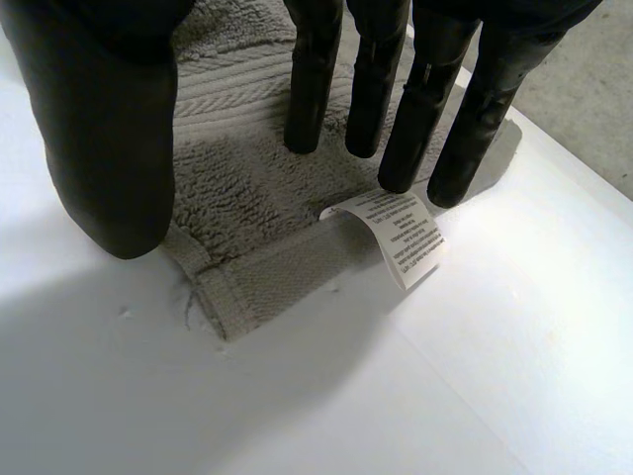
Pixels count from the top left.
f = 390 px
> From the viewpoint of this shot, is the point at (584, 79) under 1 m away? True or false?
True
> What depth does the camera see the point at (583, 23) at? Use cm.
49.1 cm
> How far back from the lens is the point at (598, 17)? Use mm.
480 mm
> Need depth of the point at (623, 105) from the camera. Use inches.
19.3 in
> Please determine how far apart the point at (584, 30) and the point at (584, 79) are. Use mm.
60 mm
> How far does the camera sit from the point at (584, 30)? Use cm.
49.2 cm
